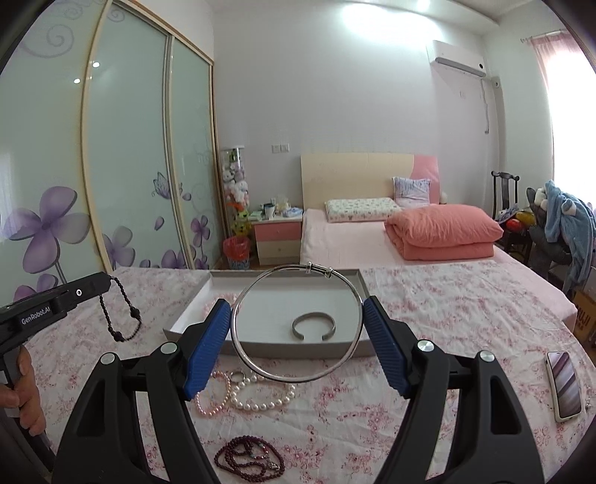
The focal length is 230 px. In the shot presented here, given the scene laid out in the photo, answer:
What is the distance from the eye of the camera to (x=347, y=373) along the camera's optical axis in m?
0.254

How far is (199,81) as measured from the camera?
1.665m

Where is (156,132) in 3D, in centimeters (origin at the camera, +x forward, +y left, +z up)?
(122.7, 96.7, 74.6)

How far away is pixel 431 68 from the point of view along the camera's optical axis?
1.707m

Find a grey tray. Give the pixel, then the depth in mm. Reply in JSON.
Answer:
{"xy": [298, 350], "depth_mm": 276}

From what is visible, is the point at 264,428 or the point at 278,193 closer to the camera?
the point at 264,428

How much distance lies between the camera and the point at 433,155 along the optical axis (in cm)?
207.6

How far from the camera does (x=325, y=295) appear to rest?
1.407 ft

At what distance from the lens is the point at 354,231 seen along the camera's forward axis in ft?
5.423

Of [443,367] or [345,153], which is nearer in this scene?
[443,367]

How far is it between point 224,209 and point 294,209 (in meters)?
0.790

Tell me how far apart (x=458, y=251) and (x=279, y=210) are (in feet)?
5.280

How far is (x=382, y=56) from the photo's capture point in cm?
173.4

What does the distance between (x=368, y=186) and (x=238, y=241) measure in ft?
4.550

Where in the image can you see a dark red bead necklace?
(249,458)

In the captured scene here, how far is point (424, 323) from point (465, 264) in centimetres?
29.3

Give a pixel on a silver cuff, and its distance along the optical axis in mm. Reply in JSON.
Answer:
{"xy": [314, 325], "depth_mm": 350}

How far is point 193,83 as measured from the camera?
5.175 feet

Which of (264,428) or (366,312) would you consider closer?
(366,312)

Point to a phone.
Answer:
(564,385)

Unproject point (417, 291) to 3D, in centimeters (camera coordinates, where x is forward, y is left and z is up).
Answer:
(40.7, -23.8, -9.9)

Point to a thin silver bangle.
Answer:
(260, 366)
